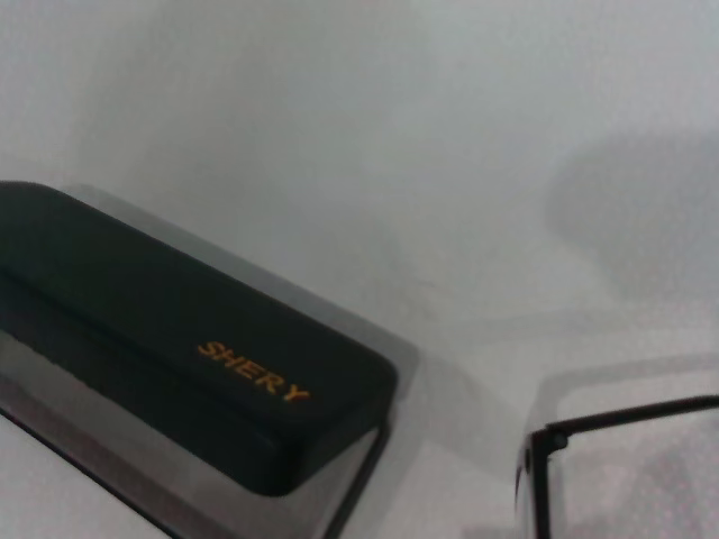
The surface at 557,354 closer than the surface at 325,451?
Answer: nope
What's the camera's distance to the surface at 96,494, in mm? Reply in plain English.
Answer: 247 mm.
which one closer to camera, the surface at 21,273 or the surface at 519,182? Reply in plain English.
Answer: Pretty sure it's the surface at 21,273.
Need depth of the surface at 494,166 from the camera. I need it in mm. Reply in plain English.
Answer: Roughly 227 mm.
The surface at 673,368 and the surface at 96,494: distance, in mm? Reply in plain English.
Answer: About 199 mm.
